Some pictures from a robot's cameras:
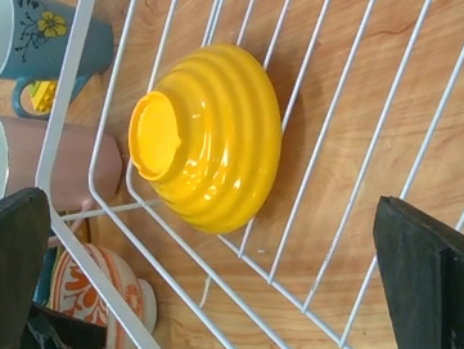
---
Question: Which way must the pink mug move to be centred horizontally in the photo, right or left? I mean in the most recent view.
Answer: right

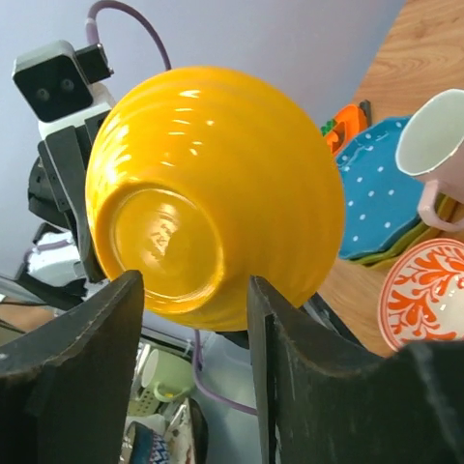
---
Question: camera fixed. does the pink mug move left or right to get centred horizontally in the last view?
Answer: left

